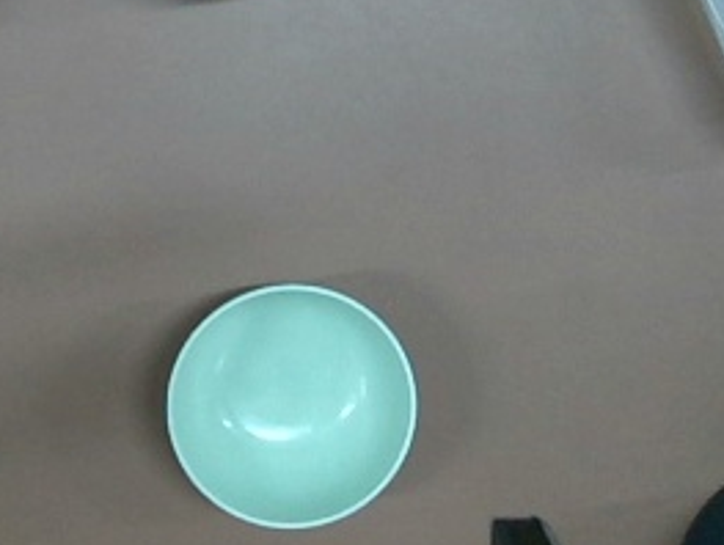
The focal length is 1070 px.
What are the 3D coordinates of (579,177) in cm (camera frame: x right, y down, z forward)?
(12.5, -5.7, 63.3)

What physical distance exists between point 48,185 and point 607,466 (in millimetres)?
370

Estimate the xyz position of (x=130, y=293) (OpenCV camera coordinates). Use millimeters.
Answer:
(-135, 12, 615)

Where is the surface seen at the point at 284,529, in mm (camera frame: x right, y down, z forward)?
(-47, 151, 654)

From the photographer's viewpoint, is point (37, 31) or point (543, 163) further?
point (543, 163)

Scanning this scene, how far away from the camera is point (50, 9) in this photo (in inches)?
22.75

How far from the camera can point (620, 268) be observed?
646 millimetres

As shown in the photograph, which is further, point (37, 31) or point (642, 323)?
point (642, 323)

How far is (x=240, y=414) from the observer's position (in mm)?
628

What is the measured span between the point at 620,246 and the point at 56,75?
1.123 ft

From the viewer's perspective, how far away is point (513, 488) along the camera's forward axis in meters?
0.666

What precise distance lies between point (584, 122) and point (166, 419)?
299 mm

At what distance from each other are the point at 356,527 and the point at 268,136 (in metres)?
0.240

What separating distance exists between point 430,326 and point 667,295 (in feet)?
0.462

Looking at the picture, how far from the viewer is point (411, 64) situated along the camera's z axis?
609 mm

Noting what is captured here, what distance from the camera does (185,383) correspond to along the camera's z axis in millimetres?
605

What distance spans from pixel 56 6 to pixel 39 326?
18.5 centimetres

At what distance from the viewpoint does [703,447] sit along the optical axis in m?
0.674

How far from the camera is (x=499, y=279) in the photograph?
2.099ft

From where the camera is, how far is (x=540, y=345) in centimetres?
65.0
